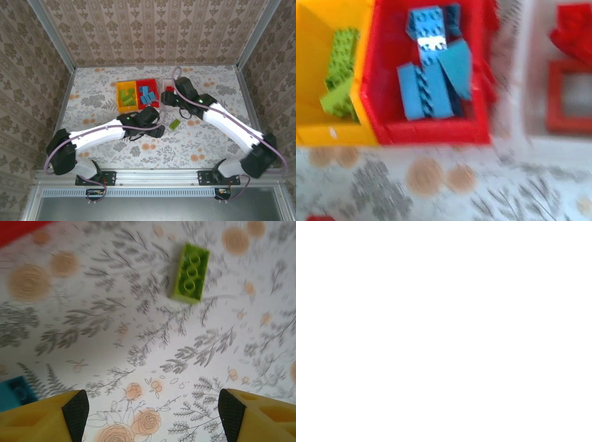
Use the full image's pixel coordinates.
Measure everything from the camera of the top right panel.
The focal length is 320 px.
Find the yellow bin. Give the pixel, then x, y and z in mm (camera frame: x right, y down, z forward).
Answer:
(303,43), at (-171, -82, 398)

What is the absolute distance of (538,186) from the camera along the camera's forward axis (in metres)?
0.30

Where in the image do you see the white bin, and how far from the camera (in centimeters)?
[533, 68], 28.7 centimeters

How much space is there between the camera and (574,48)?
278mm

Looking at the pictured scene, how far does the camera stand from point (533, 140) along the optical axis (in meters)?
0.27

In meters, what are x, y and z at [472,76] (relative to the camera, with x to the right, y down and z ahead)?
(0.024, -0.029, 0.275)

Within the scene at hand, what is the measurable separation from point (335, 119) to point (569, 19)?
0.967ft

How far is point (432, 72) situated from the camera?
0.34m

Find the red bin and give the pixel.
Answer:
[435, 135]

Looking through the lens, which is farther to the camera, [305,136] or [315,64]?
[315,64]

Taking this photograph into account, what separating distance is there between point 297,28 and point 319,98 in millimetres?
90

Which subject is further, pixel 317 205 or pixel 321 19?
pixel 321 19

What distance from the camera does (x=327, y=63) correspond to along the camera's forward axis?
433mm

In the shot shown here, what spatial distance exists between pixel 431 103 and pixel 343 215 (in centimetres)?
16.6

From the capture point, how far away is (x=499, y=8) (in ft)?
1.24

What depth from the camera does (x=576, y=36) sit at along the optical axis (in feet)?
0.95

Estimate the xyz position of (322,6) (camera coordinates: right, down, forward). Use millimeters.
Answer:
(-149, -128, 397)

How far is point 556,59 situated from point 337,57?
277 mm

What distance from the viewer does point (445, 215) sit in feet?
1.06

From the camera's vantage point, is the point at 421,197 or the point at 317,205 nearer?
the point at 421,197
